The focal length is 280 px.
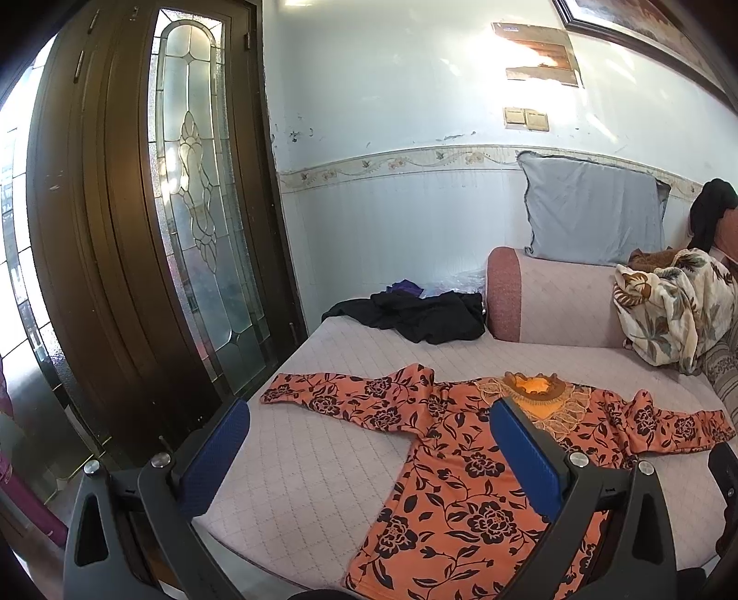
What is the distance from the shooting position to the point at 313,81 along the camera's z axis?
2.934 feet

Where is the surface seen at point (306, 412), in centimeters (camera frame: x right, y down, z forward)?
(-13.2, 20.4, 57.2)

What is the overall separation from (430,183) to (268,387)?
878 mm

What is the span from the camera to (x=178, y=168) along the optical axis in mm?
654

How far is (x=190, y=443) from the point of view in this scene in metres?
0.072

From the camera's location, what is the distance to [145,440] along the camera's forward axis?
0.587 m

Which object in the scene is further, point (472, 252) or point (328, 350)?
point (472, 252)

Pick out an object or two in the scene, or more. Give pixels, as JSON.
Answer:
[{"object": "wooden glass door", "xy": [139, 254]}]

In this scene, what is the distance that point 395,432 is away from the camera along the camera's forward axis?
19.57 inches

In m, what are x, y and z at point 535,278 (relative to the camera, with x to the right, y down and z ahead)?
(0.498, -0.116, 0.732)

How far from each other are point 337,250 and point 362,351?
0.609 m

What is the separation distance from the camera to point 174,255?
2.301 ft

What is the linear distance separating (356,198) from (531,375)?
0.910 meters

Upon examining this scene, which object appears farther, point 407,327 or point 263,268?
point 263,268

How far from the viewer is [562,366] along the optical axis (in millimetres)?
594

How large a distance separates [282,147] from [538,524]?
1.449m

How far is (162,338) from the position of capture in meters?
0.668

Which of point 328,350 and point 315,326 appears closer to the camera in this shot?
point 328,350
